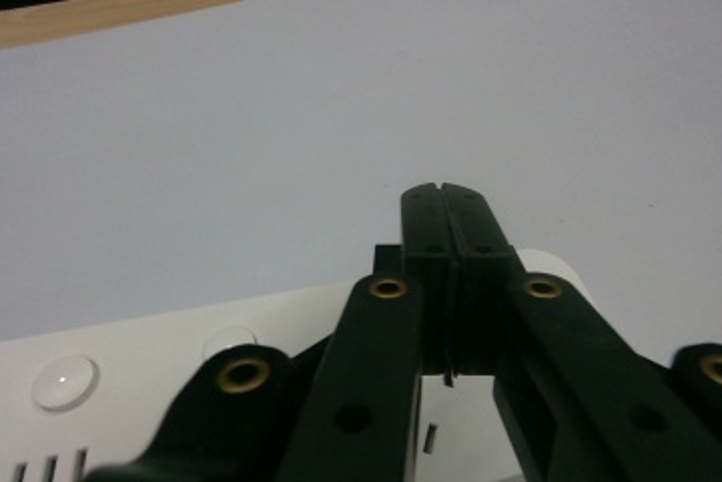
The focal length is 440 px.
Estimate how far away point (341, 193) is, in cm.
21.0
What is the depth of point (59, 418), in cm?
11.0
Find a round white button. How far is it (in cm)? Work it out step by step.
Position in the image: (65, 380)
Edges: (35, 383), (97, 383)
Apparent span = 97 - 35 = 62 px
Actual span ≈ 1.5 cm
Distance from the camera = focal length * actual span / apparent span = 440 * 1.5 / 62 = 10.6 cm
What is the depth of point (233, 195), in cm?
20.3
